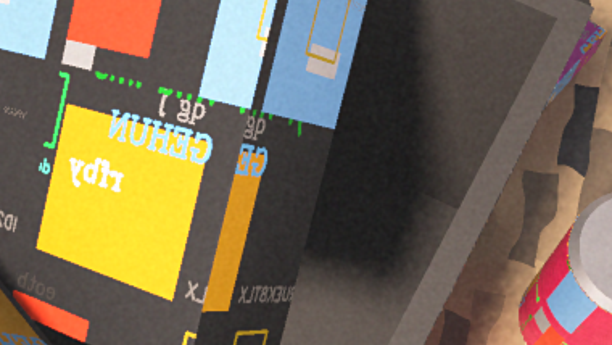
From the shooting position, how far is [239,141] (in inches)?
14.20

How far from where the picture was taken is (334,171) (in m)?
0.66

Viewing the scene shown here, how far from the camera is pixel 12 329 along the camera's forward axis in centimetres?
38.2

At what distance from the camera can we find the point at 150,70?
1.256 feet

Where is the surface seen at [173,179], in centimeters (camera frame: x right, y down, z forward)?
(-4.6, 0.2, 37.4)

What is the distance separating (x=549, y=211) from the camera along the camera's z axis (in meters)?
0.65

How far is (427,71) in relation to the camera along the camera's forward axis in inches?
20.99

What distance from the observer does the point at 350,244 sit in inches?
25.18

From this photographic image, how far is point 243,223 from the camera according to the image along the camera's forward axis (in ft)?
1.22

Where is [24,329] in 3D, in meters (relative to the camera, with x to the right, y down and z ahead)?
(-0.105, 0.058, 0.390)
